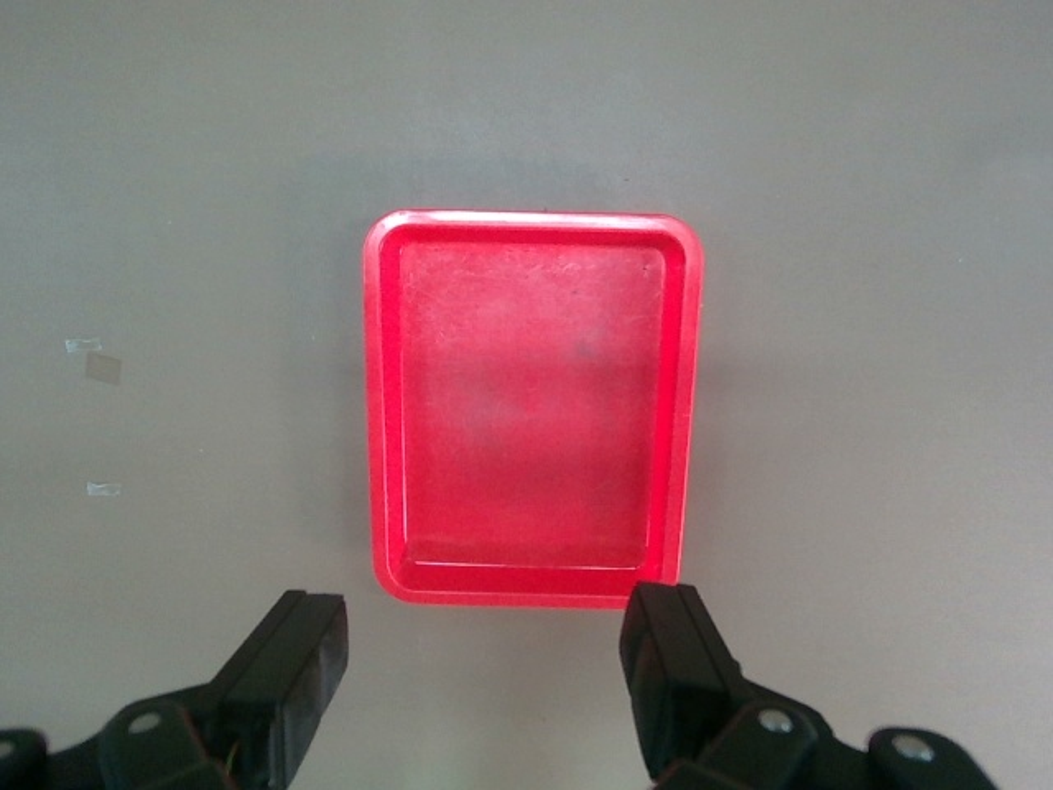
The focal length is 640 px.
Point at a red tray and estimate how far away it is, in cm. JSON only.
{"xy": [532, 338], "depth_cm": 53.6}
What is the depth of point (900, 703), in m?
0.605
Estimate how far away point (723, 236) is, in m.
0.516
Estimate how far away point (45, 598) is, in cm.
59.8
